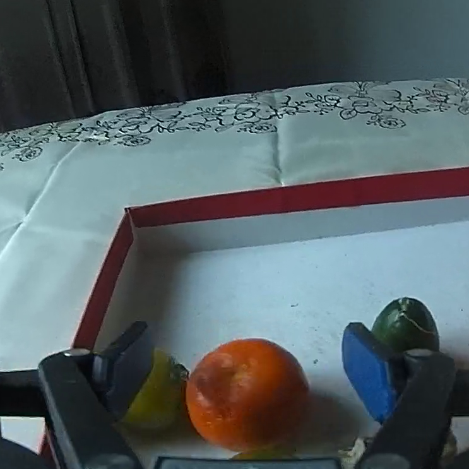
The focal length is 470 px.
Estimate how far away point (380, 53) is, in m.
1.039
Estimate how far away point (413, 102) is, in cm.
46.1
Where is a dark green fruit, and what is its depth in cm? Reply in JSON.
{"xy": [408, 325], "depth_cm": 16.8}
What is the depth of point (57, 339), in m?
0.228
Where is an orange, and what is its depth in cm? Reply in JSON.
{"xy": [248, 394], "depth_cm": 15.3}
